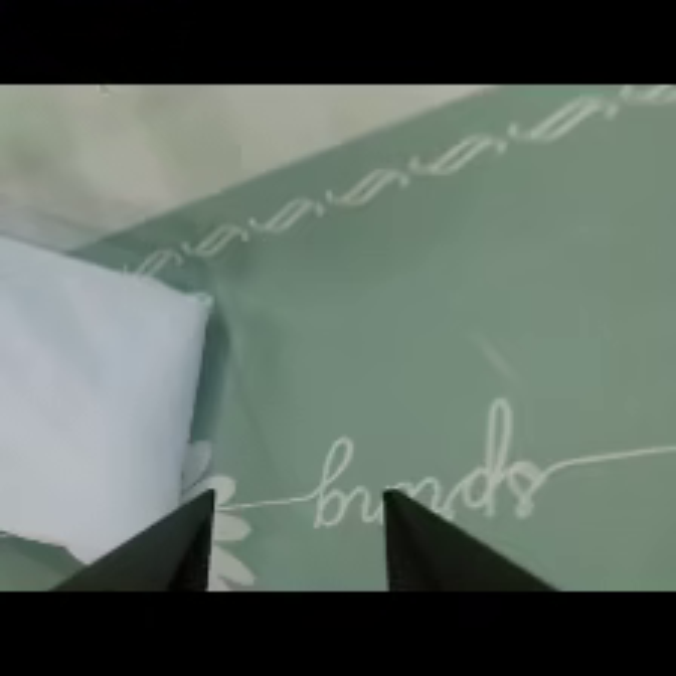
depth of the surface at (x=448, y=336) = 26 cm
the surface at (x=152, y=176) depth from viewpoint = 32 cm
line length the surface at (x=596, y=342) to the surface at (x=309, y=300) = 11 cm
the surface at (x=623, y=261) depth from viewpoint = 23 cm
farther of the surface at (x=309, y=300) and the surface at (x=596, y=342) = The surface at (x=309, y=300)
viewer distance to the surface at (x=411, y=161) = 26 cm
